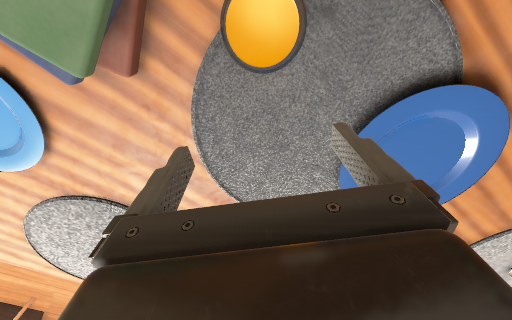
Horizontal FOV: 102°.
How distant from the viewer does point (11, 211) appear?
19.75 inches

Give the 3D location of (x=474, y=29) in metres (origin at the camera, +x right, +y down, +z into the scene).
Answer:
(0.325, -0.194, 0.307)

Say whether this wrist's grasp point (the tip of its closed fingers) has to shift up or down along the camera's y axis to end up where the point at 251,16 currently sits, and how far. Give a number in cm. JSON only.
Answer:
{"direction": "up", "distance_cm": 14.1}

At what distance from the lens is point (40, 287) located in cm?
212.5

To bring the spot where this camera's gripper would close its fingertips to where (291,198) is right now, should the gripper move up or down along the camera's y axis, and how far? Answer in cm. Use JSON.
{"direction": "down", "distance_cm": 2.5}

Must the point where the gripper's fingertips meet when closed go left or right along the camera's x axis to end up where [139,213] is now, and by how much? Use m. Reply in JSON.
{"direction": "left", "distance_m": 0.060}

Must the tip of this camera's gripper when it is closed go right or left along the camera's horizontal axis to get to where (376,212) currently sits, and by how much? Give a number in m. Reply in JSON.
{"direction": "right", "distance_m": 0.035}

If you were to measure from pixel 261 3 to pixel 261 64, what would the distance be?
58 millimetres

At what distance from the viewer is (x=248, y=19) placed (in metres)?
0.221

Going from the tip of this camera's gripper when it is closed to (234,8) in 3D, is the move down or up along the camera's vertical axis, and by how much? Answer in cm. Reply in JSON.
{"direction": "up", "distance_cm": 14.7}

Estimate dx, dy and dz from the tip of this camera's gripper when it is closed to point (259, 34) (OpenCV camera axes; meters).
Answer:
(0.001, -0.128, 0.065)

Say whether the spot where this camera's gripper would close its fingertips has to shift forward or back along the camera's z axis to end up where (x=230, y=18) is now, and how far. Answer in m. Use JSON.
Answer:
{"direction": "forward", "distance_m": 0.057}

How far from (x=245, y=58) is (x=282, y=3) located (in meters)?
0.065

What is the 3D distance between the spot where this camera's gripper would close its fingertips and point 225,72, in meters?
0.220

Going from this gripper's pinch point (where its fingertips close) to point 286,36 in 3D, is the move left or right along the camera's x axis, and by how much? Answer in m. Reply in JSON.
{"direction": "right", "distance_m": 0.031}

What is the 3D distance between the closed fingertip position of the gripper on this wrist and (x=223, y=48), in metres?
0.226

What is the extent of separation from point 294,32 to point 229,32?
0.235ft

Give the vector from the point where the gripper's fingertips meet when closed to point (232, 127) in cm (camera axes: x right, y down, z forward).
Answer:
(-4.7, -4.9, 22.1)

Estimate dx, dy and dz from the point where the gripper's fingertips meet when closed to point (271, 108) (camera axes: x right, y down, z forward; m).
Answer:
(0.024, -0.080, 0.202)

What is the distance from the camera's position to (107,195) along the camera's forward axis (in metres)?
0.476
